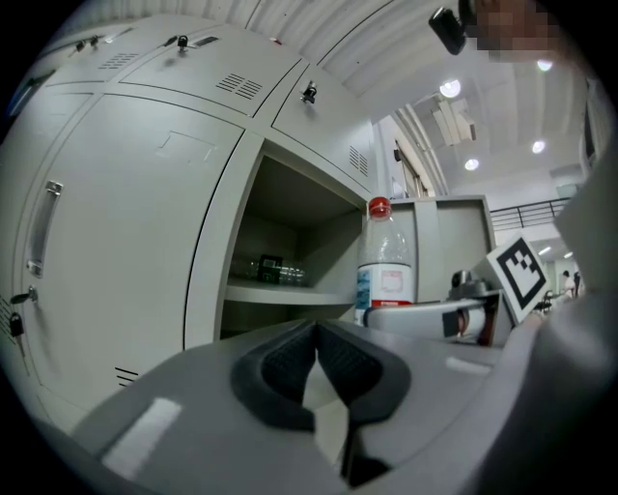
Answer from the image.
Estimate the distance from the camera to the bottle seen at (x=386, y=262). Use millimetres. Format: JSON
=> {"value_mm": 144}
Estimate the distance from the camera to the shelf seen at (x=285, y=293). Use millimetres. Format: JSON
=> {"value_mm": 231}
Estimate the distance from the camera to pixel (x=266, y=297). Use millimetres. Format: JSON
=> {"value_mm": 211}
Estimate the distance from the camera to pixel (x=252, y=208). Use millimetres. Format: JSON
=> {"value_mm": 461}
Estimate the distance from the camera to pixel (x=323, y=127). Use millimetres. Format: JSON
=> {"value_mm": 247}
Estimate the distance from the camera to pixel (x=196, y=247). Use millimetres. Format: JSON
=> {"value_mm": 122}
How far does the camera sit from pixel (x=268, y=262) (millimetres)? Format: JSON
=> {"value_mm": 434}
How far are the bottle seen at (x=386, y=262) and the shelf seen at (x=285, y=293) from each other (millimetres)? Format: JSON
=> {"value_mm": 162}
